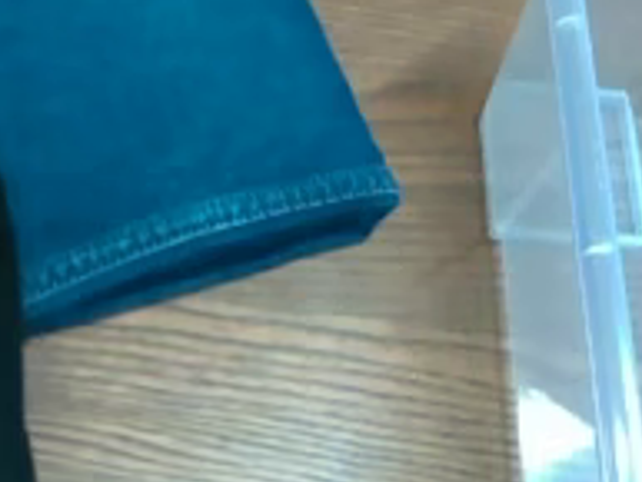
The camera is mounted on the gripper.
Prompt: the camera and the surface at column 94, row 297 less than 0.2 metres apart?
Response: No

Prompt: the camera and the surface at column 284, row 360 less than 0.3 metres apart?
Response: No

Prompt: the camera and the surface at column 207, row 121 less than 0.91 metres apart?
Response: Yes

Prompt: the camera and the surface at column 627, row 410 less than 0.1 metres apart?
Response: No

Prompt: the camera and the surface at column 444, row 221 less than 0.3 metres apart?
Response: No

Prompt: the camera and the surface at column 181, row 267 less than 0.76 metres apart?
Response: Yes

